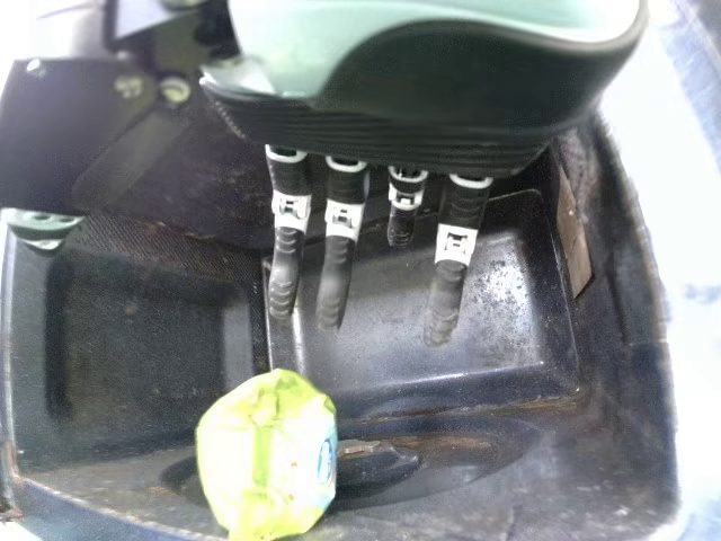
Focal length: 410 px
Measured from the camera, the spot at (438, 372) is 345mm away.
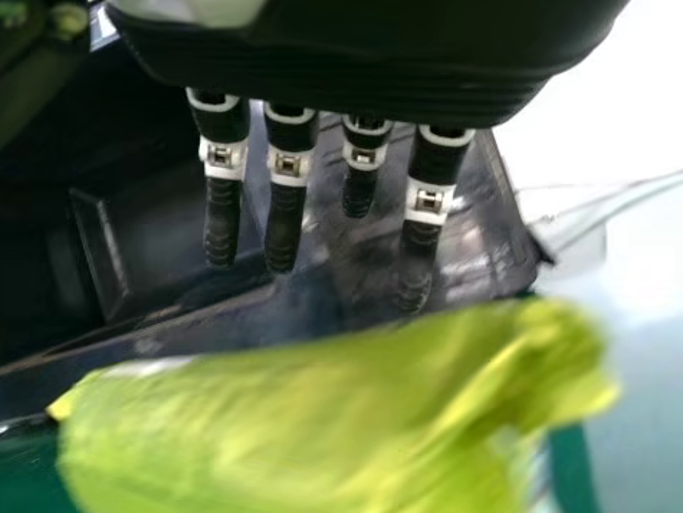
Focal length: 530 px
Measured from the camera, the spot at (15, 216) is 457mm away.
